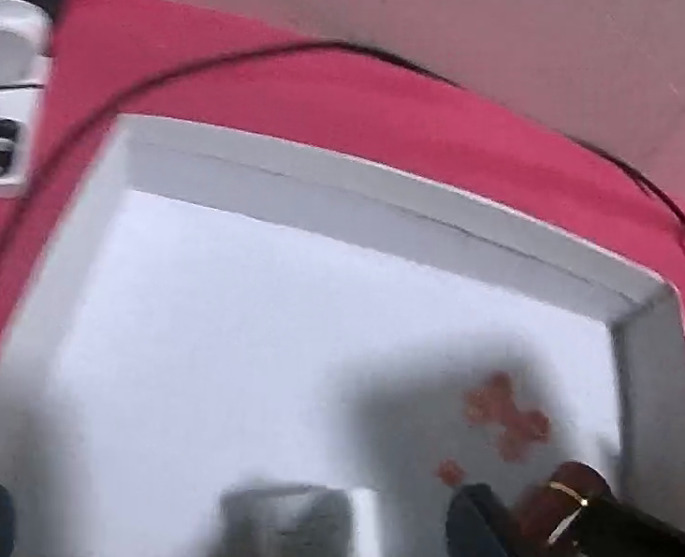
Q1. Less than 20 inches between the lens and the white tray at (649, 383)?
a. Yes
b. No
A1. a

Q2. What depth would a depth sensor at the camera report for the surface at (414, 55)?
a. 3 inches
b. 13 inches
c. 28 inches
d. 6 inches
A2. b

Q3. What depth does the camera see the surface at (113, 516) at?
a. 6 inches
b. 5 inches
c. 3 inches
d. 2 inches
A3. a

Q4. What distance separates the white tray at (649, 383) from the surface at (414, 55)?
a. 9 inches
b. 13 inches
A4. a

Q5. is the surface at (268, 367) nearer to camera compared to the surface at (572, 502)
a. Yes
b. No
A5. b

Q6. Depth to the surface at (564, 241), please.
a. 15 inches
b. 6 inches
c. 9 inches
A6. c

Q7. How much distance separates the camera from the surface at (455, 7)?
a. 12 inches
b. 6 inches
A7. a

